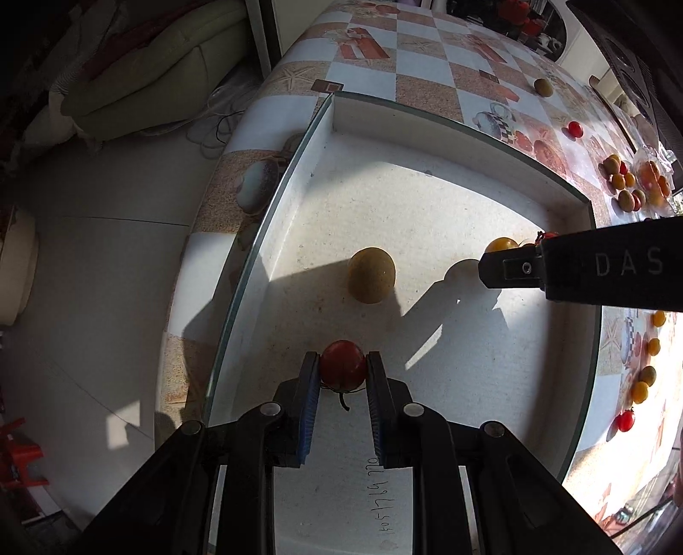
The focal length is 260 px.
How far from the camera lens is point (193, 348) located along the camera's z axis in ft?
0.439

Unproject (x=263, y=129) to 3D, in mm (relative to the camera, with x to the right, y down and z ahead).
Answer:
(-60, -121, 164)

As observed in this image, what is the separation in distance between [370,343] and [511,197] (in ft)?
0.489

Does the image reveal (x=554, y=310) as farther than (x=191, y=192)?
No

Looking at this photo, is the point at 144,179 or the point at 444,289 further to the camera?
the point at 144,179

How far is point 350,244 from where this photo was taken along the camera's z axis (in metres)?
0.147

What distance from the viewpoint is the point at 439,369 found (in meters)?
0.133

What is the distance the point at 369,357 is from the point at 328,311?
37 millimetres

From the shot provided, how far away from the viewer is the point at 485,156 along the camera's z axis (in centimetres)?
14.5

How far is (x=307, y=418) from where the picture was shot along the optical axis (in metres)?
0.079

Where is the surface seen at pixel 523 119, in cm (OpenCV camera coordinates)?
(18.7, -18.0, 18.3)

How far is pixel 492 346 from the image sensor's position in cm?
13.6

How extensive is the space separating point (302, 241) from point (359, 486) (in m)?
0.145

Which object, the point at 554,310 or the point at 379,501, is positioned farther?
the point at 554,310

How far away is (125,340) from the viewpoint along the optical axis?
0.688m

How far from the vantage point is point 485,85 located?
0.192m

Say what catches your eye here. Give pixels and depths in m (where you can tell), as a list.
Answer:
- yellow tomato (503, 244)
- tan round fruit (372, 276): 0.119 m
- red tomato (342, 364): 0.110 m
- white tray (427, 120): 0.136 m
- sofa (150, 73)

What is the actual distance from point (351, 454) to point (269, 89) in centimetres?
27.9
